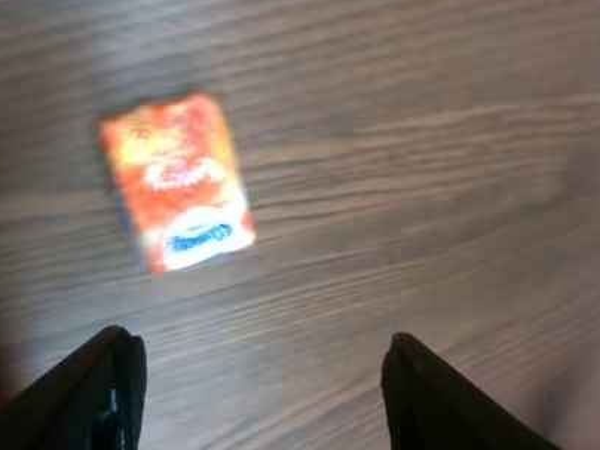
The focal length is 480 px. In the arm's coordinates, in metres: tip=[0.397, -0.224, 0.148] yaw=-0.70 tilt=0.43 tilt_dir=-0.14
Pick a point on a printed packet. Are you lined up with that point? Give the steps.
Printed packet: at (167, 143)
Where the gripper would land: (153, 200)
Error right in the picture ≈ 0.006 m
Error up in the picture ≈ 0.024 m
Picture right, in the arm's axes = (cos(yaw), sin(yaw)) = (cos(-0.70), sin(-0.70)) = (0.765, -0.644)
Picture up, in the arm's axes = (-sin(yaw), cos(yaw)) = (0.644, 0.765)
Move = error right × picture right + error up × picture up = 0.006 × (0.765, -0.644) + 0.024 × (0.644, 0.765) = (0.020, 0.014) m
Target = tip + move = (0.397, -0.224) + (0.020, 0.014) = (0.417, -0.210) m
Length of the move = √(0.020² + 0.014²) = 0.024 m
Lined up (within 0.02 m)? 0.024 ≥ 0.02, so no
